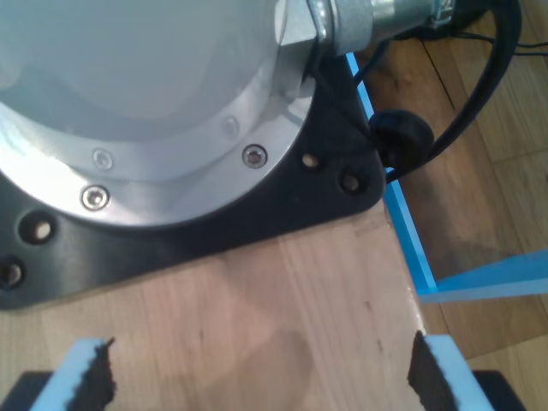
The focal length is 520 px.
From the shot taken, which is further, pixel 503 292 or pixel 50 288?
pixel 503 292

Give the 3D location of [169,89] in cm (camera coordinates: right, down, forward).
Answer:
(-1.9, -2.1, 9.3)

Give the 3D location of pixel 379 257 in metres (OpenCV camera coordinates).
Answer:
(0.039, 0.018, 0.193)

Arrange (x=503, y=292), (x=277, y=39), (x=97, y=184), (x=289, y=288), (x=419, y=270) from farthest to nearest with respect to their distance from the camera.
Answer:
(x=419, y=270) → (x=503, y=292) → (x=289, y=288) → (x=97, y=184) → (x=277, y=39)

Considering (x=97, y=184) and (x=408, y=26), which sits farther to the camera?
(x=408, y=26)

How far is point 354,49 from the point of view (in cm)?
16.0

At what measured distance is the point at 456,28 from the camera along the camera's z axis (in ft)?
3.805

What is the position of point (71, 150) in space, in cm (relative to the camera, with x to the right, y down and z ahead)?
(-4.3, -1.3, 11.2)

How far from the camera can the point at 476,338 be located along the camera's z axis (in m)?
1.006

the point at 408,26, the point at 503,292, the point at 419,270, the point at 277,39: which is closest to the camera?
the point at 277,39

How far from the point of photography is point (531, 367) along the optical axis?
100.1 centimetres

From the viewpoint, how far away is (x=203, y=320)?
183 millimetres

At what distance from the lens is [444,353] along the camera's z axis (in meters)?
0.113

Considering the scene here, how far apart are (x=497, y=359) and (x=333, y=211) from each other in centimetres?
94.8

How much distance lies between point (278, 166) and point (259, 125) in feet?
0.098

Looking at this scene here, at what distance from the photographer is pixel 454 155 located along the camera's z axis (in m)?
1.072

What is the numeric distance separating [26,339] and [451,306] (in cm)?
95.3

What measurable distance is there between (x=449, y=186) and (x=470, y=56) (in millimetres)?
318

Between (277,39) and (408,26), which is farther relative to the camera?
(408,26)

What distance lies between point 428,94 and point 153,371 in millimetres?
1072

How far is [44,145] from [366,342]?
0.414 ft

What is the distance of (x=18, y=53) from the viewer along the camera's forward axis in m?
0.073

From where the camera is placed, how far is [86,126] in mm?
99
